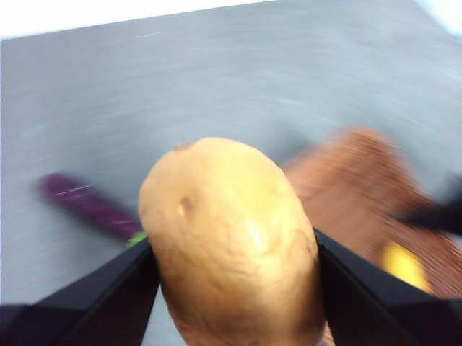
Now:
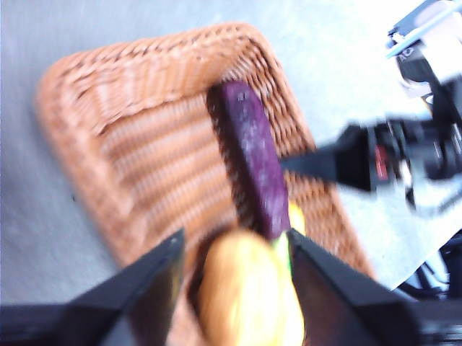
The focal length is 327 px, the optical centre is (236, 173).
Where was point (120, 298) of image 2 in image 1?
on the gripper
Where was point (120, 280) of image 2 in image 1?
on the gripper
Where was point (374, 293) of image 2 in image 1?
on the gripper
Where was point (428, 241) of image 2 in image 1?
out of view
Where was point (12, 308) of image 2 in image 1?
on the gripper
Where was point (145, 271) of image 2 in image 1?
on the gripper
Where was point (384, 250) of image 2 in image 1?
out of view
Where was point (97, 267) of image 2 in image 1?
out of view
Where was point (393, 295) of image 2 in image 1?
on the gripper
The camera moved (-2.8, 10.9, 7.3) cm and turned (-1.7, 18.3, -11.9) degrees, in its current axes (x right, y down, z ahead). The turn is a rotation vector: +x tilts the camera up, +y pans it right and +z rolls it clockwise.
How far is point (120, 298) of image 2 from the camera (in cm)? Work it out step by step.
Same point in image 1: it moves with the camera, so can't triangulate
Depth by eye ≈ 7.3 cm
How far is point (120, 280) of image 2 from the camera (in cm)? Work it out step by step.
Same point in image 1: it moves with the camera, so can't triangulate
Depth by eye ≈ 8.0 cm
